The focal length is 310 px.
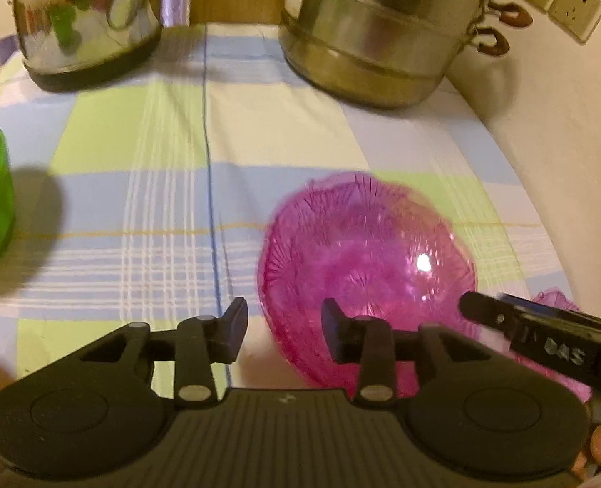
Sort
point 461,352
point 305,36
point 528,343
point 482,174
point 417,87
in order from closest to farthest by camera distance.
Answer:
point 461,352 → point 528,343 → point 305,36 → point 417,87 → point 482,174

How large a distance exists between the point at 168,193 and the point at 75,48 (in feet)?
0.80

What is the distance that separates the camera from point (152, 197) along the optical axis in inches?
10.00

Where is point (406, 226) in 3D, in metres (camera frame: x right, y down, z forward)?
(0.090, -0.014, 0.252)

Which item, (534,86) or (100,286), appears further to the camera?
(534,86)

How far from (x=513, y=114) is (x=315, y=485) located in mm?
570

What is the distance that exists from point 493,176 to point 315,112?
10.86 inches

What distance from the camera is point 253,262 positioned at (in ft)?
0.81

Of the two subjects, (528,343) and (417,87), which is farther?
(417,87)

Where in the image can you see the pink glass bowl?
(366, 264)

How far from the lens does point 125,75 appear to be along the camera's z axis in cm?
32.3

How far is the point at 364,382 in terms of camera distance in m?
0.07

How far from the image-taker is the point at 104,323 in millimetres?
194

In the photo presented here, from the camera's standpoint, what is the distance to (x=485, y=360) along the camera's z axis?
0.242ft

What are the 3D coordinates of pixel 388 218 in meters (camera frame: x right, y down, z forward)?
(0.074, -0.021, 0.253)

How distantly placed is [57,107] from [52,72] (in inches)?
2.06

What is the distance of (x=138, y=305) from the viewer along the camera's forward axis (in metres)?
0.21

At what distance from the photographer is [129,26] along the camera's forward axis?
0.867 ft

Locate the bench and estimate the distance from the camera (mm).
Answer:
(168, 198), 258 mm
